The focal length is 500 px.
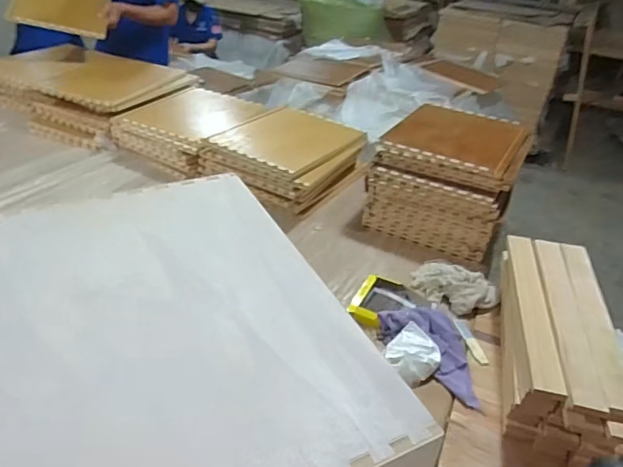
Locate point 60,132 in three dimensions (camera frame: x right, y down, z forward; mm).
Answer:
(-723, -290, 1434)

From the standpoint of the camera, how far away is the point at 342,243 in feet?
3.60

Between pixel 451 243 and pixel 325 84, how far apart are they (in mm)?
1148

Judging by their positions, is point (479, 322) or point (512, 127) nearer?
point (479, 322)

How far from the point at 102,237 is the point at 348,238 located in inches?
27.49

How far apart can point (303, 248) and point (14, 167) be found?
0.81 m

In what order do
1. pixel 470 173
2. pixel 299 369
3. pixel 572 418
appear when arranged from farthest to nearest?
pixel 470 173 > pixel 572 418 > pixel 299 369

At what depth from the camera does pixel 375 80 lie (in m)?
1.98

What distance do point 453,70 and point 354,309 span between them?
1.75 metres

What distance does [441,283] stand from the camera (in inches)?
37.58

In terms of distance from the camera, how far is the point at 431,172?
1054 millimetres

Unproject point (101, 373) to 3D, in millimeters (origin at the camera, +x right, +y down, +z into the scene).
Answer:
(-145, 97, 343)

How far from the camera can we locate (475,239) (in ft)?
3.40

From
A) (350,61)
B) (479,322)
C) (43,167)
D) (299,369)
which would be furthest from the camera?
(350,61)

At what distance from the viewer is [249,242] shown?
0.48 m

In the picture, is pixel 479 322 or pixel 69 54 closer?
pixel 479 322

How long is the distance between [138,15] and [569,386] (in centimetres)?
177.6

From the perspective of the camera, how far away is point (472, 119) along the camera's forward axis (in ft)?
4.23

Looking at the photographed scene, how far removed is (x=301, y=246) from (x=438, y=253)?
0.30 m

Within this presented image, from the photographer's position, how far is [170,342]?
0.37 meters

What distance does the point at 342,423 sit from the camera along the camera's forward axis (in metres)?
0.33

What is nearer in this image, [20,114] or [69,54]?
[20,114]

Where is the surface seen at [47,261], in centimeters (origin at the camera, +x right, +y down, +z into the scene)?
(-23.1, 2.5, 43.5)
